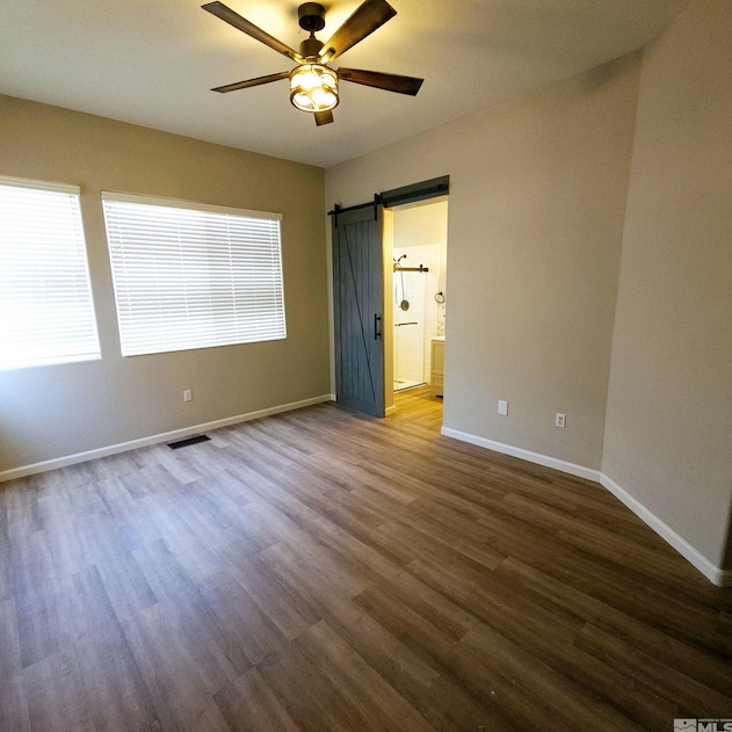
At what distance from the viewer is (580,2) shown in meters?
1.92

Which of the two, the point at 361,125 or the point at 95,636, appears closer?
the point at 95,636

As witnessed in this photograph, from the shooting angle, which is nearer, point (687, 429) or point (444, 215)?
point (687, 429)

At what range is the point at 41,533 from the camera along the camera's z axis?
2.32 m

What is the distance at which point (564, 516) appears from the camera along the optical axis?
2.39m

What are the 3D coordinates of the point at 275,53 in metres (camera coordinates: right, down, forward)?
(-0.56, -1.94, 2.32)

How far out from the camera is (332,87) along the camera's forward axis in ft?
6.70

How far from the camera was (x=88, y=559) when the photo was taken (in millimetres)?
2081

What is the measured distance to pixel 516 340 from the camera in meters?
3.13

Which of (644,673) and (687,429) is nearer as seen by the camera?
(644,673)

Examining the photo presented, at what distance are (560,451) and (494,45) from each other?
2.84 metres

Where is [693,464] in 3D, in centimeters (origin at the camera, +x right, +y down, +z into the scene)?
(174, 53, 199)

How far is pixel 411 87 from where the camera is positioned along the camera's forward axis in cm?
208

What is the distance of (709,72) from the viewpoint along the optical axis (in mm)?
1848

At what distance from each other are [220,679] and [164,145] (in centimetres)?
404

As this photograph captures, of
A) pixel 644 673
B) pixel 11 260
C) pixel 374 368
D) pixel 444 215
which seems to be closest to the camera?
pixel 644 673

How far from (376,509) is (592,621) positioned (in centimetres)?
127

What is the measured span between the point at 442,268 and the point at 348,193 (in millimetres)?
1838

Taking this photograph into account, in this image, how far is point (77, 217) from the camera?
309 centimetres

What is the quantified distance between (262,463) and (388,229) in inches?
108

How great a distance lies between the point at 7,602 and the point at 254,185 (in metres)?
3.92

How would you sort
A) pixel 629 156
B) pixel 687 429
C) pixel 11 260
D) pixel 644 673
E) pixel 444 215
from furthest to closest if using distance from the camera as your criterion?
pixel 444 215
pixel 11 260
pixel 629 156
pixel 687 429
pixel 644 673

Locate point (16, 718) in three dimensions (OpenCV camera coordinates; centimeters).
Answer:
(-119, 121, 128)
